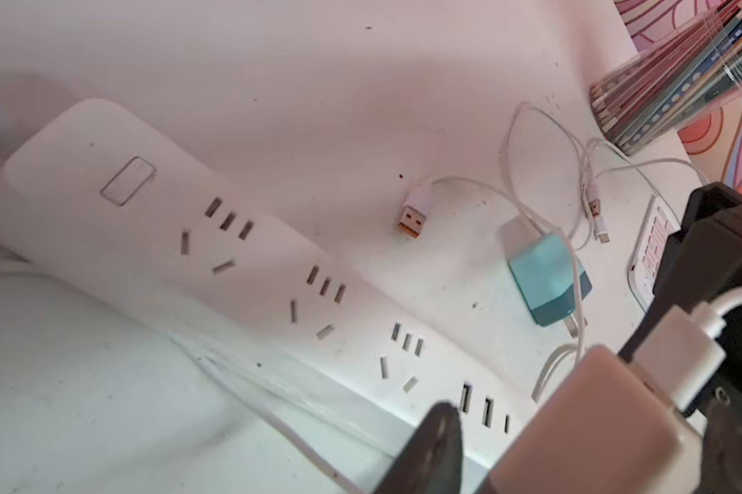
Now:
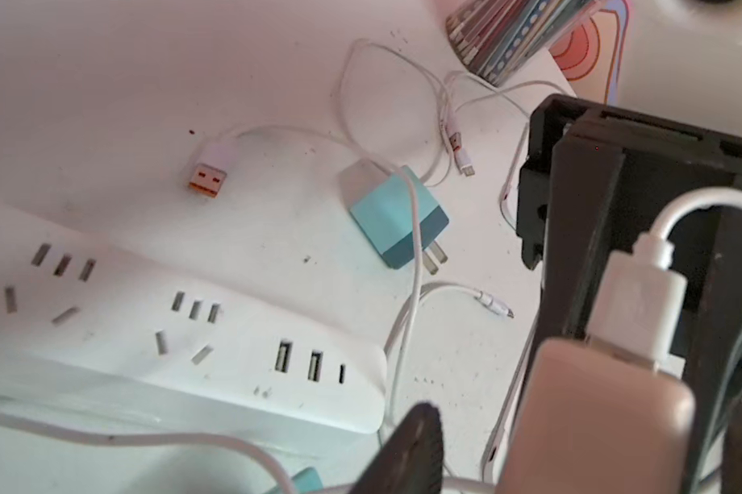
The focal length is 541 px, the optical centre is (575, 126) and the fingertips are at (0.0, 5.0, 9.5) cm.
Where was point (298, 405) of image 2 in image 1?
[475, 448]
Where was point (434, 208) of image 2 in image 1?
[581, 273]
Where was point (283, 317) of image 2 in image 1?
[465, 360]
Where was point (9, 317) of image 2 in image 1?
[291, 326]
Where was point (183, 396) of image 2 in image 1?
[395, 421]
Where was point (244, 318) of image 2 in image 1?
[439, 356]
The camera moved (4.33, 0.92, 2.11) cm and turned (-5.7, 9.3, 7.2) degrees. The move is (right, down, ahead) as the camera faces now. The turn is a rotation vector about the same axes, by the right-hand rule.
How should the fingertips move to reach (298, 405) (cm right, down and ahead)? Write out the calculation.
In image 1: (475, 448)
Lens distortion: small
Corrected for the turn = (475, 448) rotated by (5.7, -9.3, -7.2) degrees = (427, 404)
Disparity in x = 427 − 298 = 129 px
Pixels from centre = 427 − 575 = -148 px
Depth = (focal length × move right − pixels from centre × move ahead) ÷ disparity = (541 × 4.33 − (-148) × 2.11) ÷ 129 = (2342.53 − (-312.28)) ÷ 129 = 2654.81 ÷ 129 = 20.6 cm
Right of the camera ≈ -10.6 cm
Down from the camera ≈ 9.9 cm
Offset = (right, down, depth) − fingertips = (-10.6, 9.9, 20.6) − (0.0, 5.0, 9.5) = (-10.6, 4.9, 11.1) cm
Between the fingers? no
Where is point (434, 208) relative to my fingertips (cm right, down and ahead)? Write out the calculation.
In image 1: (581, 273)
Lens distortion: small
Corrected for the turn = (581, 273) rotated by (5.7, -9.3, -7.2) degrees = (508, 221)
Disparity in x = 508 − 434 = 74 px
Pixels from centre = 508 − 575 = -67 px
Depth = (focal length × move right − pixels from centre × move ahead) ÷ disparity = (541 × 4.33 − (-67) × 2.11) ÷ 74 = (2342.53 − (-141.37)) ÷ 74 = 2483.9 ÷ 74 = 33.6 cm
Right of the camera ≈ -8.8 cm
Down from the camera ≈ 4.7 cm
Offset = (right, down, depth) − fingertips = (-8.8, 4.7, 33.6) − (0.0, 5.0, 9.5) = (-8.8, -0.3, 24.1) cm
Between the fingers? no
